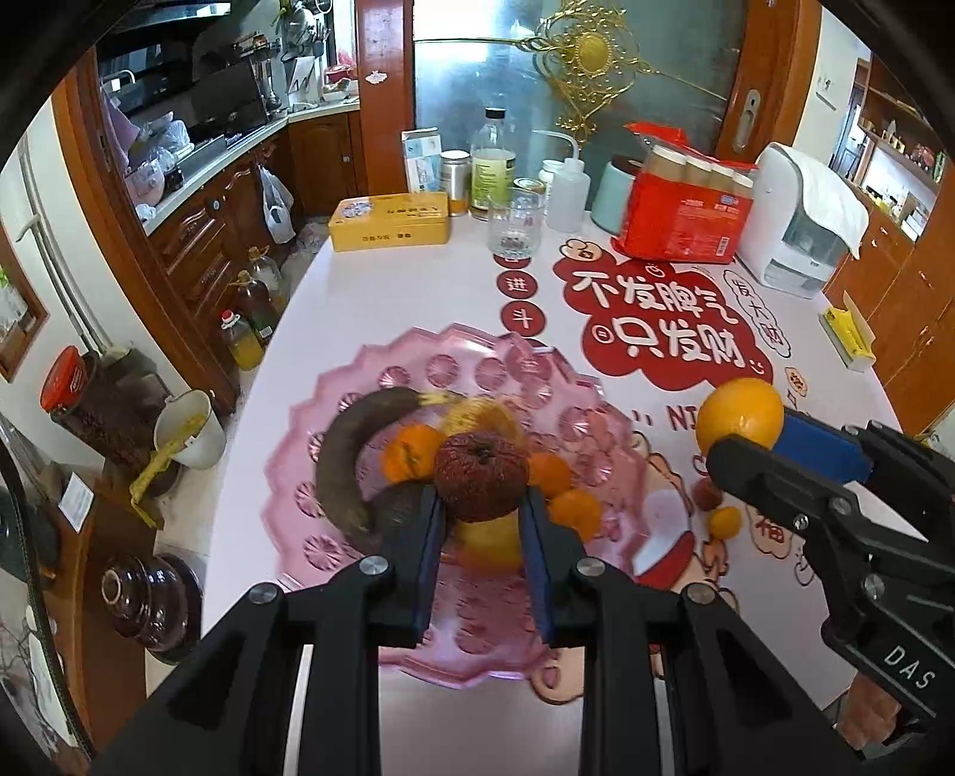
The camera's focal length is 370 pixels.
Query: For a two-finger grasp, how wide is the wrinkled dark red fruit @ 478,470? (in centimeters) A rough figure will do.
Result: 3 centimeters
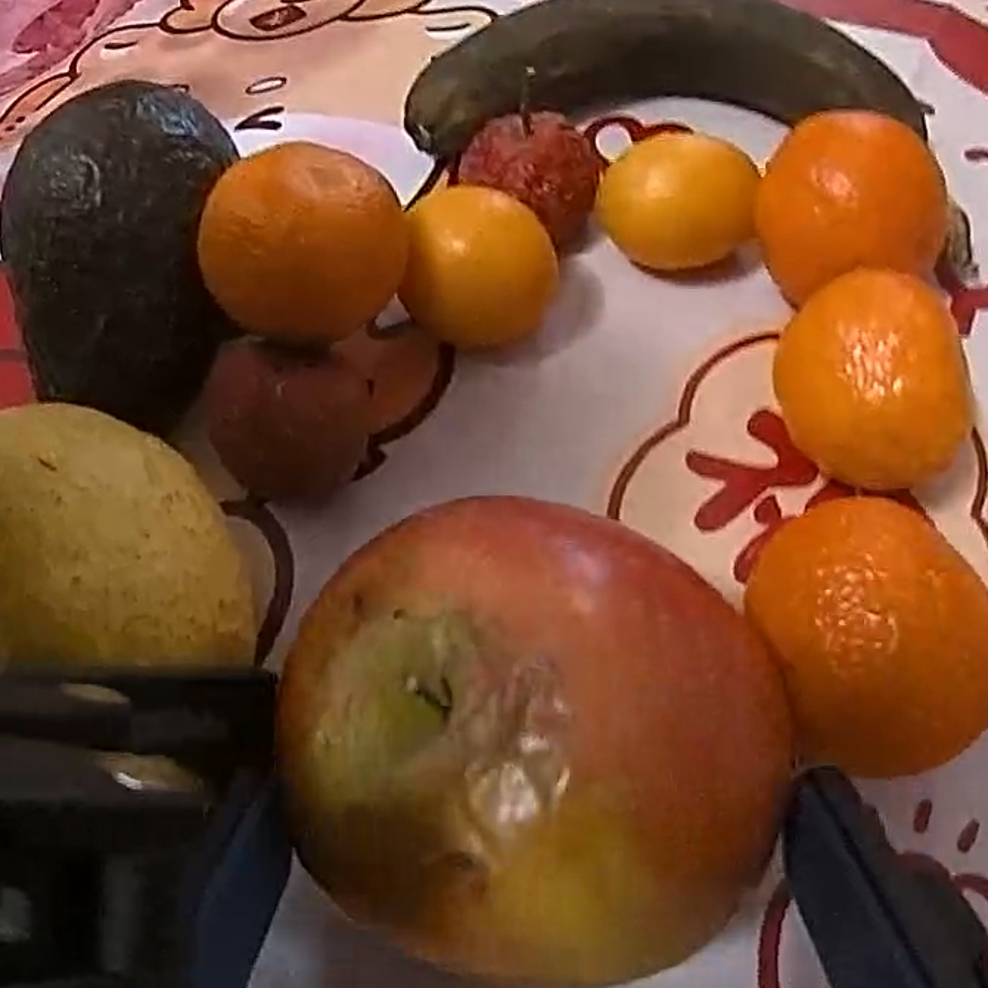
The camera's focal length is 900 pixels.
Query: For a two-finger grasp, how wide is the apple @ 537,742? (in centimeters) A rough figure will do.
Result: 6 centimeters
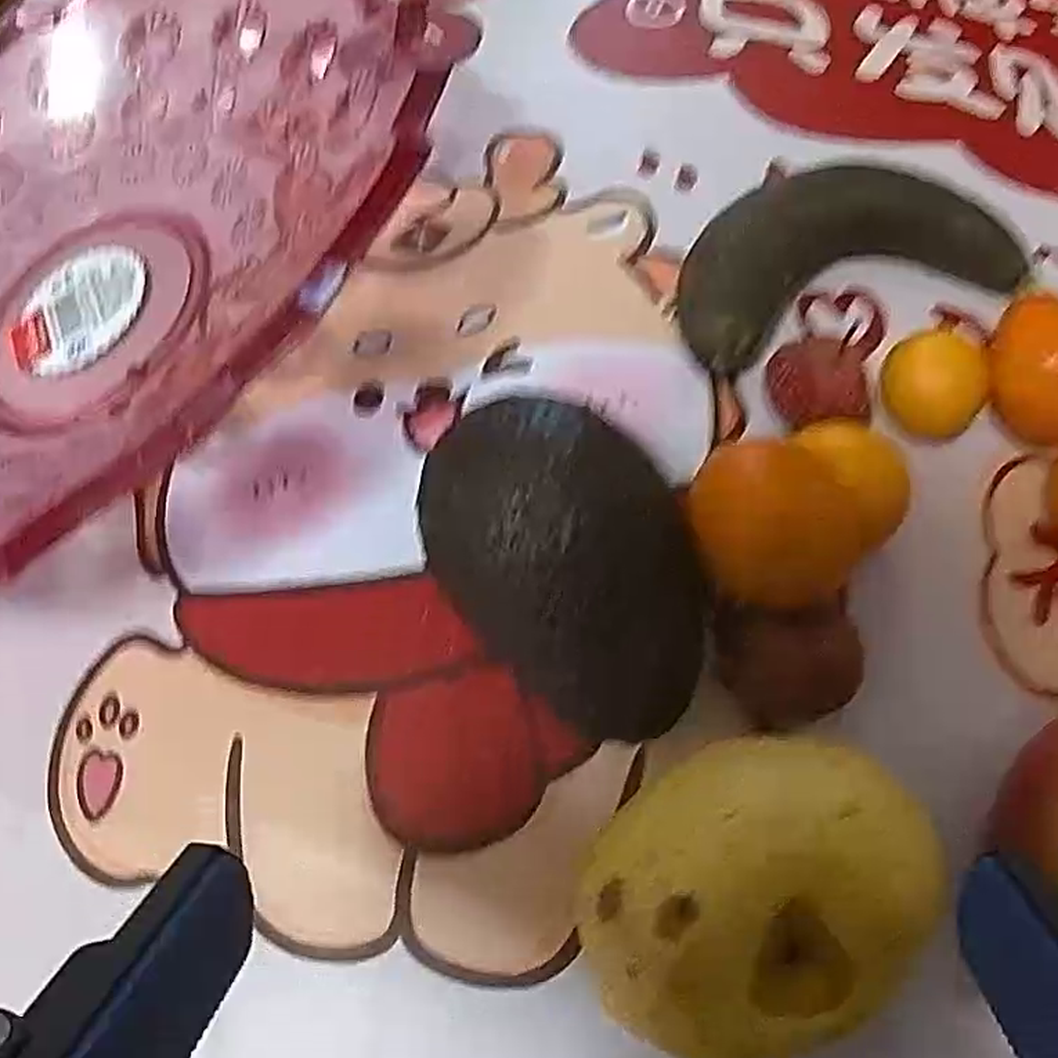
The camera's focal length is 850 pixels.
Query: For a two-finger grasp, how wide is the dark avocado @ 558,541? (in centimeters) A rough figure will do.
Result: 5 centimeters
